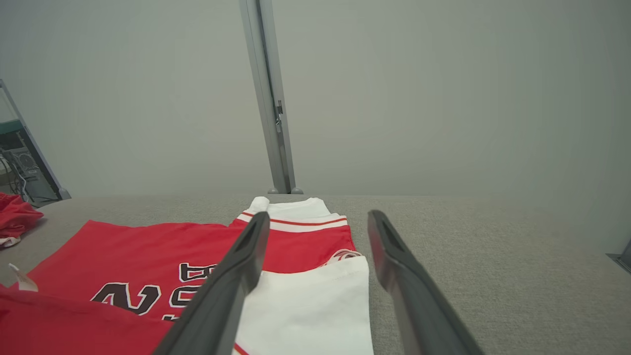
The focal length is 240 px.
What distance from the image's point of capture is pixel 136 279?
0.26 meters

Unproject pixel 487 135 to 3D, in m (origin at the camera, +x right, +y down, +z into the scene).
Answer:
(0.404, -0.145, 0.567)

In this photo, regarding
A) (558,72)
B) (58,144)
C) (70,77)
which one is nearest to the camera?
(558,72)

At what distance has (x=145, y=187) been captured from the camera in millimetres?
869

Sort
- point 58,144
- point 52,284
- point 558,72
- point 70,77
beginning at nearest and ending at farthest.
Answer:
1. point 52,284
2. point 558,72
3. point 70,77
4. point 58,144

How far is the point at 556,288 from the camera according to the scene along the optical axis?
224 millimetres

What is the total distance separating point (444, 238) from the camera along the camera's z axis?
0.30 meters

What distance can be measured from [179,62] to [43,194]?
4.801ft

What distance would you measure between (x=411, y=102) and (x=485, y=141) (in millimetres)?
200

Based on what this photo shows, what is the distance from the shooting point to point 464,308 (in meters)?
0.21

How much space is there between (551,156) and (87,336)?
858mm

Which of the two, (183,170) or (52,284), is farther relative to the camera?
(183,170)

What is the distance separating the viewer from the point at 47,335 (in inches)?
8.02

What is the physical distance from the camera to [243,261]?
0.08 m

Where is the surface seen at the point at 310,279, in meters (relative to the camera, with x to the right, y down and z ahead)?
(-0.004, 0.074, 0.218)

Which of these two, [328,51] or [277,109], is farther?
[277,109]

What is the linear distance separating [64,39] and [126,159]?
14.68 inches

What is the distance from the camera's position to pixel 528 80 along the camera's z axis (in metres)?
0.50

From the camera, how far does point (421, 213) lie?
36.0 cm

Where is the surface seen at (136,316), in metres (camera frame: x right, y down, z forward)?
(-0.157, 0.105, 0.209)

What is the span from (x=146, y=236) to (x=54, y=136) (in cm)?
91.9

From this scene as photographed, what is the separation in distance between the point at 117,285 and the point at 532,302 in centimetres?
40.8
